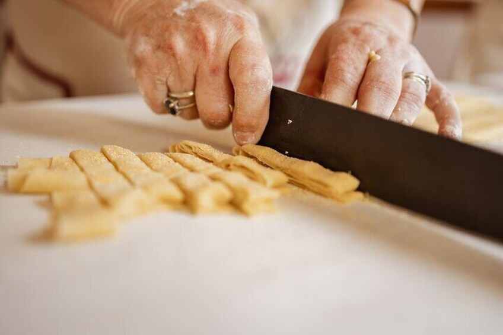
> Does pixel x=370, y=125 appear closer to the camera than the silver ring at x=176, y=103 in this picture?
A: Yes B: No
A
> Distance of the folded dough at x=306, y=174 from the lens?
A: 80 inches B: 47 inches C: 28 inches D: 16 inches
D
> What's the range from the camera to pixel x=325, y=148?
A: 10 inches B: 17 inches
B
